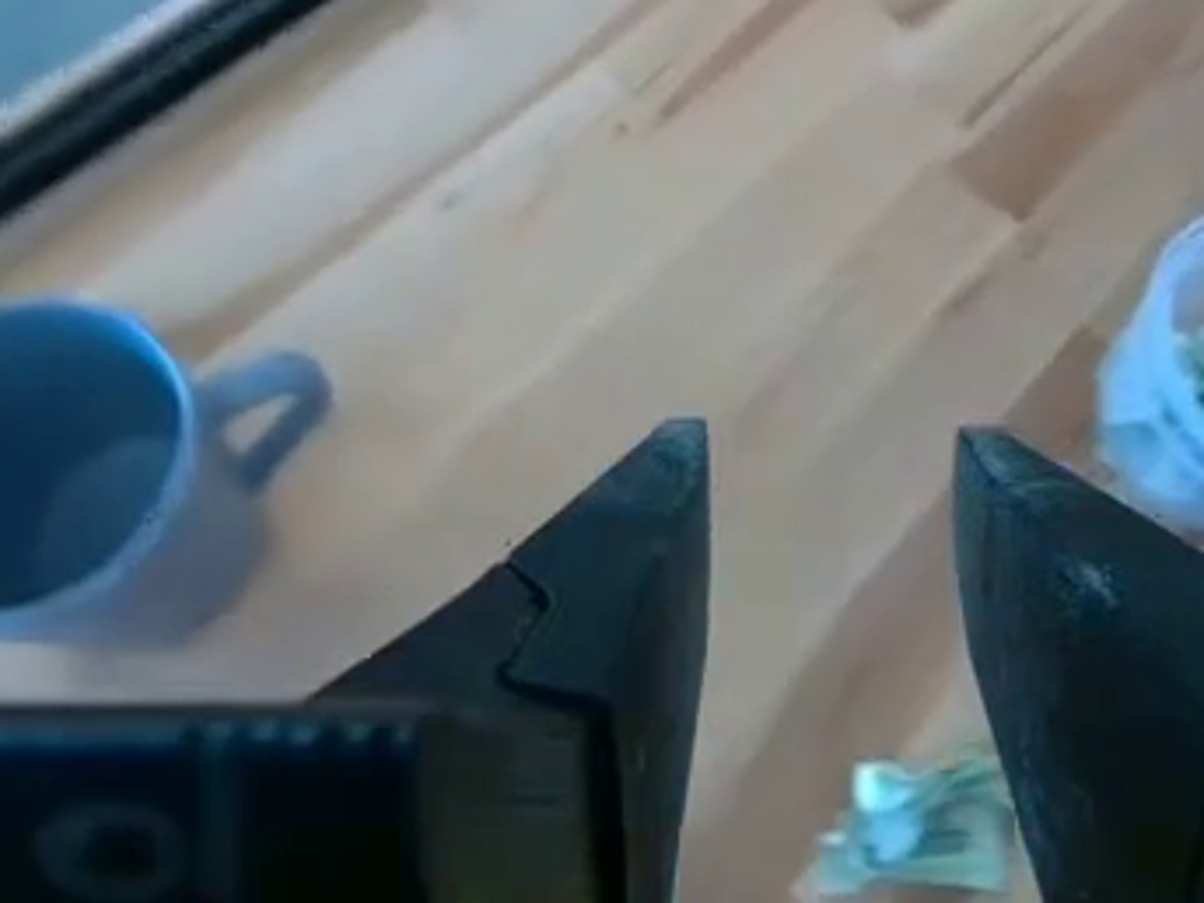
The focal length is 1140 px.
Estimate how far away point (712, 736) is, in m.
0.366
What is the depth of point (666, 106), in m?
0.471
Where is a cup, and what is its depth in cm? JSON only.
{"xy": [47, 519], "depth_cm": 36.5}
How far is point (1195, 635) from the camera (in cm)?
6.8
